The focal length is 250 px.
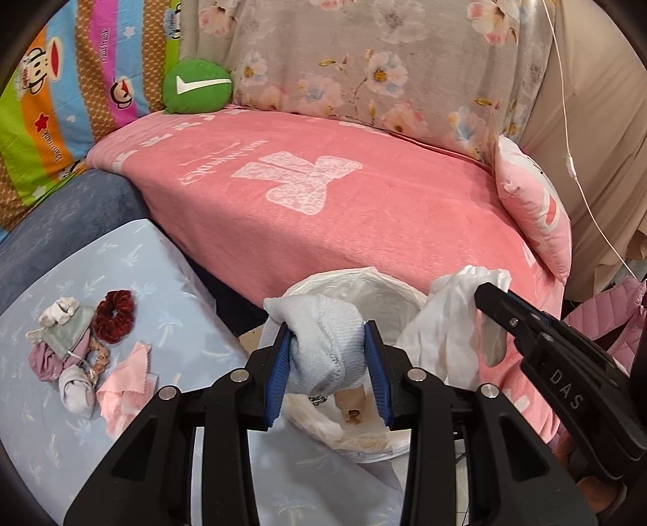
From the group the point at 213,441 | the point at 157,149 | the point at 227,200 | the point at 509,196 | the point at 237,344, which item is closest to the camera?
the point at 213,441

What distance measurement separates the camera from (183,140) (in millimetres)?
591

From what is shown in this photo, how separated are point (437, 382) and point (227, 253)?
1.569ft

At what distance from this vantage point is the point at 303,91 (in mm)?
818

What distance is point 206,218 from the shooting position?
1.447ft

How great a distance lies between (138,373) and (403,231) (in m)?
0.45

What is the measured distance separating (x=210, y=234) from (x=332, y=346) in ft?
1.46

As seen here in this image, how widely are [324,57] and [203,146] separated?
0.56m

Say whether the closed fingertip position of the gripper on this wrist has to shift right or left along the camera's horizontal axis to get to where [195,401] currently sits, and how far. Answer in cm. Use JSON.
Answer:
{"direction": "left", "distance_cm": 4.5}

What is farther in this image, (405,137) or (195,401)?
(405,137)

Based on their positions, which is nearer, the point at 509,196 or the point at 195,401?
the point at 195,401

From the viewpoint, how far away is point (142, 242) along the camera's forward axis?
0.36 metres

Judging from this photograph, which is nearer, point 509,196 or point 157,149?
point 509,196

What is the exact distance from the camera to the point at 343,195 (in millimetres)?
460

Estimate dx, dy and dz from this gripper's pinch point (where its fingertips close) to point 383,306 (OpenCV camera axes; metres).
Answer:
(0.087, 0.031, 0.259)

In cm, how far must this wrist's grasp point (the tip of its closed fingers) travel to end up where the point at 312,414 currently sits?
13.6

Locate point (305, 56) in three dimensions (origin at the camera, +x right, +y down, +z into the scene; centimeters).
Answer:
(-8.9, -78.7, 69.2)

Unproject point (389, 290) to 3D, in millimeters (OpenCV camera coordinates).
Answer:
(91, 38, 365)

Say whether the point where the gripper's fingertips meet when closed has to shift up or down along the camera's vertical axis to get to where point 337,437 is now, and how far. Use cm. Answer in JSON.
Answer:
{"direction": "down", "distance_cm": 12.9}

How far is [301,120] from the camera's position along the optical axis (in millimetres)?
803

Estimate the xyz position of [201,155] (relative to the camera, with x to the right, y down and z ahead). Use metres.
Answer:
(-0.318, -0.273, 0.519)

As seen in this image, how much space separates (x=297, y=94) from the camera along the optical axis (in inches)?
33.08

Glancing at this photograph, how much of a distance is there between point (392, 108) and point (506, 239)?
61.0cm

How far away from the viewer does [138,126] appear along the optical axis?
2.197 ft

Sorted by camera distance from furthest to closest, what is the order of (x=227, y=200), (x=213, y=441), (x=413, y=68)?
(x=413, y=68)
(x=227, y=200)
(x=213, y=441)

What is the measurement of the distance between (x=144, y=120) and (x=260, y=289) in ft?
3.12

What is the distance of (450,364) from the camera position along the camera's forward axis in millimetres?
133
